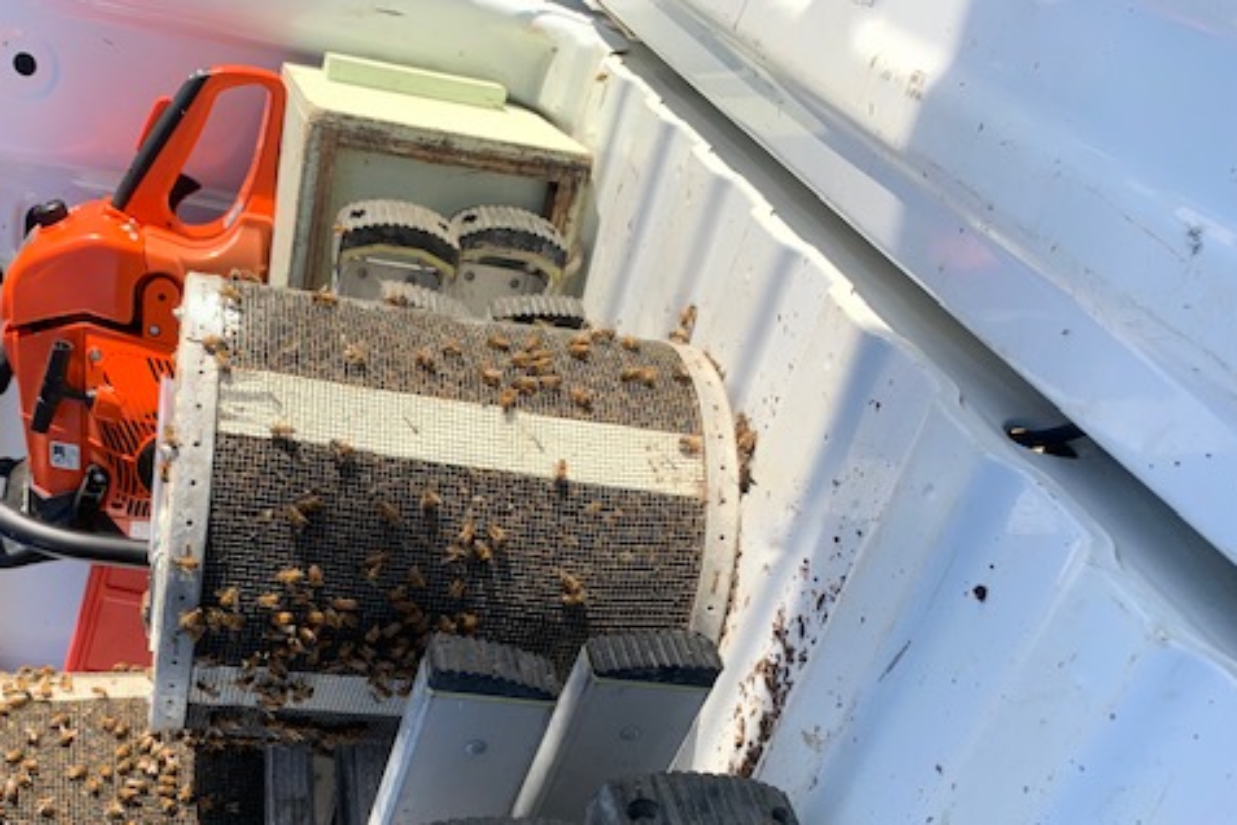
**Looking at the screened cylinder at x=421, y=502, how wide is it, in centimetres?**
22.5 centimetres, roughly.

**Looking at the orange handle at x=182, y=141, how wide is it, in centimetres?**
11.5 centimetres, roughly.

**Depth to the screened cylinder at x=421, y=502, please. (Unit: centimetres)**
99.6 centimetres.

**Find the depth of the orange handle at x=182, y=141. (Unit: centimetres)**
I'd say 136.4 centimetres.

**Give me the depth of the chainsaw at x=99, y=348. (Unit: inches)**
About 52.6 inches.

